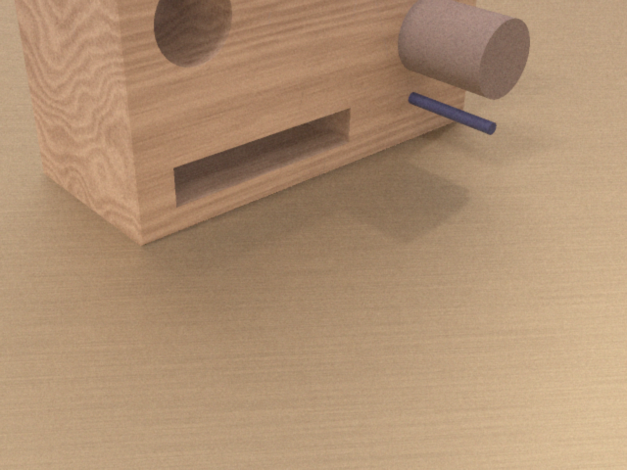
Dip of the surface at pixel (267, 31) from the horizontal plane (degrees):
90
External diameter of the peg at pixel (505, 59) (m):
0.028
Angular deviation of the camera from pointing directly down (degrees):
59
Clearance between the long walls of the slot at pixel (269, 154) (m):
0.014
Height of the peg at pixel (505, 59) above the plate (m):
0.037
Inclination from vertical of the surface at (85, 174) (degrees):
0
